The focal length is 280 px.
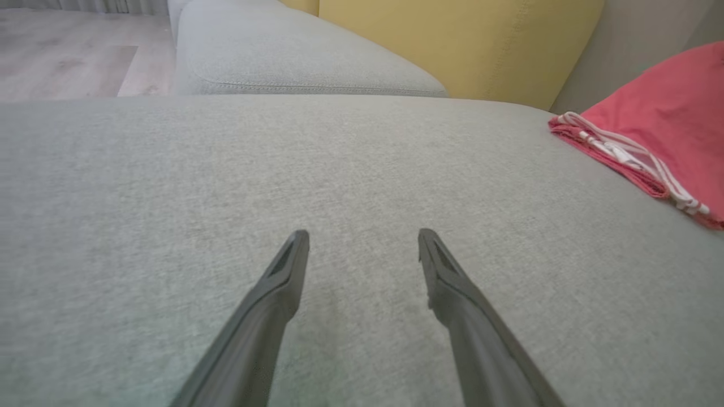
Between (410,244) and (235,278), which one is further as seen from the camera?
(410,244)

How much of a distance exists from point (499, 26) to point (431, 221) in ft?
2.077

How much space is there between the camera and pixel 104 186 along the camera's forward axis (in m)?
0.130

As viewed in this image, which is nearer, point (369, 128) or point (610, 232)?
point (610, 232)

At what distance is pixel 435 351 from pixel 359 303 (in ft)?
0.106

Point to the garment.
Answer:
(667, 130)

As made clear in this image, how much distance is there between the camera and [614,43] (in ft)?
2.050

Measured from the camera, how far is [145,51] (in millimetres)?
1550

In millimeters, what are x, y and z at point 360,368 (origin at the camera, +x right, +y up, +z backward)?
(-1, -50, -89)

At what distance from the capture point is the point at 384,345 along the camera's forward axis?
0.318 ft

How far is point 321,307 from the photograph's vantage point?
0.341 feet

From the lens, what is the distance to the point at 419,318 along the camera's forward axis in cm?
10.8

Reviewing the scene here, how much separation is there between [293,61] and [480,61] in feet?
1.375

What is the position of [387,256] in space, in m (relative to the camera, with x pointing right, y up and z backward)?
(0.012, -0.019, -0.128)

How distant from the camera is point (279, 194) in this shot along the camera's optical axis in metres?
0.148

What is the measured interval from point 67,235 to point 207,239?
0.178ft

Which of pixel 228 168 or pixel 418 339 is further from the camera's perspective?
pixel 228 168

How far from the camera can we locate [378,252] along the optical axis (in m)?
0.129
